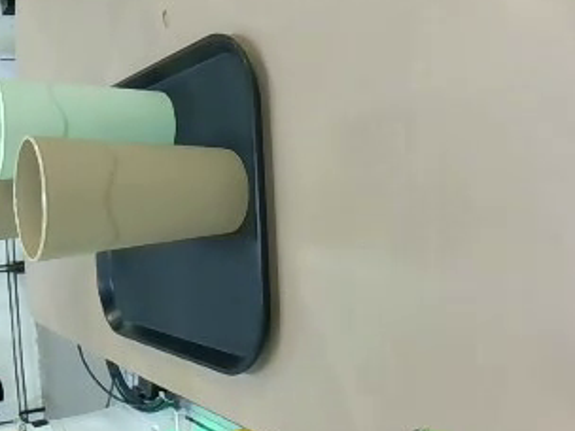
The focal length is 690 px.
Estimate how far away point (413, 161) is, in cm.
36.0
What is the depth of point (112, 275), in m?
0.763
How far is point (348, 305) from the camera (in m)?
0.419
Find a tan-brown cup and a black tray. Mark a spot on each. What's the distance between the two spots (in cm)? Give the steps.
Tan-brown cup: pixel (87, 195), depth ≈ 43.4 cm
Black tray: pixel (190, 299), depth ≈ 59.8 cm
Offset across the image ≈ 9.6 cm
Depth offset = 59.8 − 43.4 = 16.4 cm
Total distance = √(offset across the image² + depth offset²) = √(9.6² + 16.4²) = 19.0 cm
